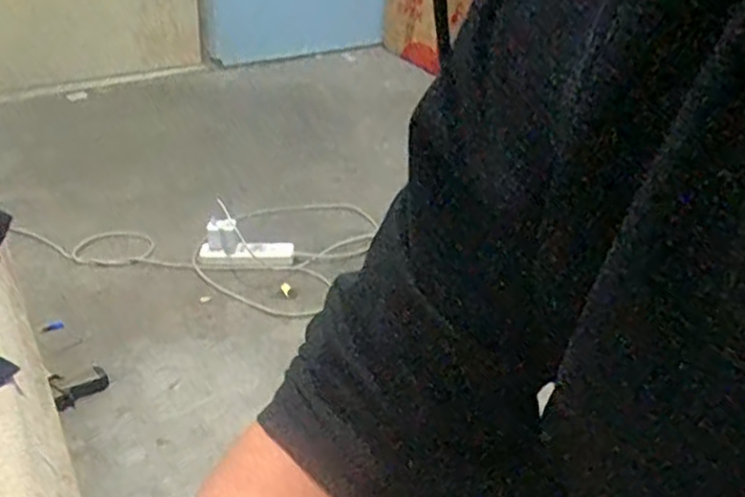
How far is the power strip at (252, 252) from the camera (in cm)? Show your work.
Endpoints: (198, 253), (294, 252)
Physical size ≈ 19.0 cm
Size in the image = sqrt((294 - 198)^2 + (253 - 252)^2) = 96 px
Focal length ≈ 730 px
Depth = focal length * physical size / size in the image = 730 * 19.0 / 96 = 144.5 cm
